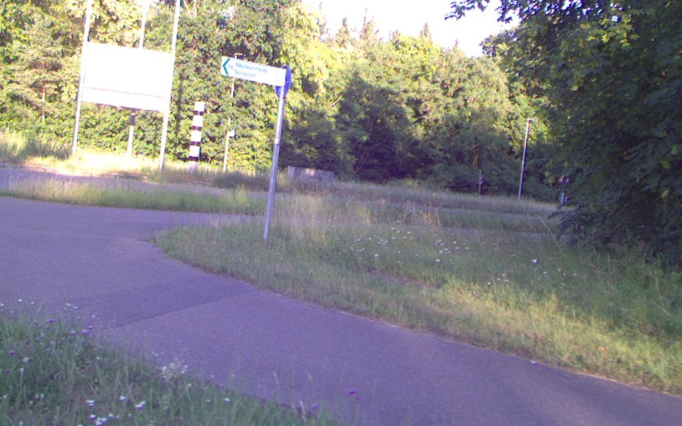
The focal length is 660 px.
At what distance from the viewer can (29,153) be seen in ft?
70.8

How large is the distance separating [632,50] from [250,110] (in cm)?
4251

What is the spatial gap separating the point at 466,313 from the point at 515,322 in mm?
478

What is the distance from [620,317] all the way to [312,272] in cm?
336

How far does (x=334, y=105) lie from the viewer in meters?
62.7

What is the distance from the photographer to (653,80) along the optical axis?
32.9 ft

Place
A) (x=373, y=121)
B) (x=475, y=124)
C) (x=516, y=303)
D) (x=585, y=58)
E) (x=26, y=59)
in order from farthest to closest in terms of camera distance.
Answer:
1. (x=373, y=121)
2. (x=475, y=124)
3. (x=26, y=59)
4. (x=585, y=58)
5. (x=516, y=303)

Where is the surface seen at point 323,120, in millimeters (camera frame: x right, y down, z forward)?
(-1568, -7675, 56661)

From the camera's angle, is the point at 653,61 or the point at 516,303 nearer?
the point at 516,303

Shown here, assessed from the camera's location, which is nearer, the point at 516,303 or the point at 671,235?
the point at 516,303

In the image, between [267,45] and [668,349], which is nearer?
[668,349]

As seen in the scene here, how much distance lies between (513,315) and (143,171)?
1866 centimetres

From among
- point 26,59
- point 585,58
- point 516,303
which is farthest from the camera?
point 26,59

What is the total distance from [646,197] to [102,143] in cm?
4073

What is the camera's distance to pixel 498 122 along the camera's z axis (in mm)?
71782

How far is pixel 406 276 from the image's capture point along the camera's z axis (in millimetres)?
8842

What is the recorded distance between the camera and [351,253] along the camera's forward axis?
931 centimetres

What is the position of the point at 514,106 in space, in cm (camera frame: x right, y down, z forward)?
(1879, -1132, 7396)

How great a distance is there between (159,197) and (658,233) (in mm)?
9599

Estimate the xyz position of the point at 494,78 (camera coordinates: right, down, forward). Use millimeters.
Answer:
(15186, -13026, 66975)

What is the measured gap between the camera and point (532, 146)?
73.9 meters

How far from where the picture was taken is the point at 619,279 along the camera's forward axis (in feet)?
30.1

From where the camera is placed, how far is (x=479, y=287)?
8.65 metres
